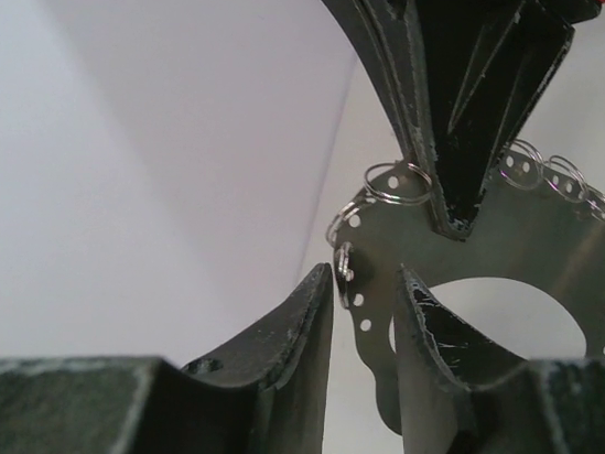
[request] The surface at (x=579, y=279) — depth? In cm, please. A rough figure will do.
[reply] It's 19 centimetres away.
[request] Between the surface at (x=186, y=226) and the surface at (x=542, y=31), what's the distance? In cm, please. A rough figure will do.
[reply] Best guess: 67 centimetres.
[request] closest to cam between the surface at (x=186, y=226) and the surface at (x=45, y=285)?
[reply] I'd say the surface at (x=45, y=285).
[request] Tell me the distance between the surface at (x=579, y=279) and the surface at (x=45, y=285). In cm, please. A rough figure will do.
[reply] Roughly 66 centimetres.
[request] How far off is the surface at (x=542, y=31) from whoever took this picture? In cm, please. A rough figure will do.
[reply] Estimated at 15 centimetres.
